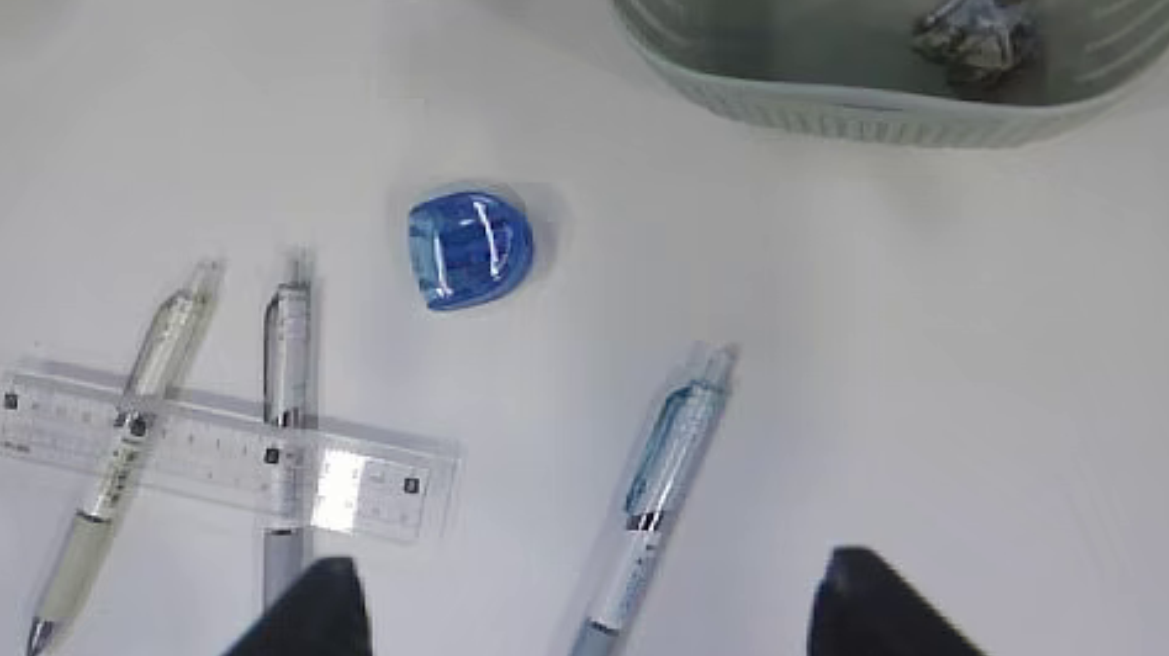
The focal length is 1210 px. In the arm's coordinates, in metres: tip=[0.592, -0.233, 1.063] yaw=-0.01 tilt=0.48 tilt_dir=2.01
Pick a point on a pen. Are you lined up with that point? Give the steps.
Pen: pixel (689, 418)
Spot straight below the gripper: (752, 411)
Gap right in the image ≈ -0.020 m
Gap up in the image ≈ -0.001 m
Image right, in the arm's axes = (cos(yaw), sin(yaw)) = (cos(-0.01), sin(-0.01)) = (1.000, -0.010)
Image up, in the arm's axes = (-sin(yaw), cos(yaw)) = (0.010, 1.000)
Move = gap right * image right + gap up * image up = -0.020 * (1.000, -0.010) + (-0.001) * (0.010, 1.000) = (-0.020, -0.001) m
Target = tip + move = (0.592, -0.233) + (-0.020, -0.001) = (0.572, -0.234) m
Distance to move = sqrt((-0.020)^2 + (-0.001)^2) = 0.02002 m
Lined up (within 0.02 m)? 0.02002 >= 0.02, so no
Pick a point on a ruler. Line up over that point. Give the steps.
Ruler: pixel (376, 484)
Spot straight below the gripper: (752, 411)
Gap right in the image ≈ -0.127 m
Gap up in the image ≈ -0.025 m
Image right, in the arm's axes = (cos(yaw), sin(yaw)) = (cos(-0.01), sin(-0.01)) = (1.000, -0.010)
Image up, in the arm's axes = (-sin(yaw), cos(yaw)) = (0.010, 1.000)
Move = gap right * image right + gap up * image up = -0.127 * (1.000, -0.010) + (-0.025) * (0.010, 1.000) = (-0.127, -0.024) m
Target = tip + move = (0.592, -0.233) + (-0.127, -0.024) = (0.465, -0.257) m
Distance to move = sqrt((-0.127)^2 + (-0.024)^2) = 0.129 m
Lined up to begin with (within 0.02 m)? 0.129 >= 0.02, so no
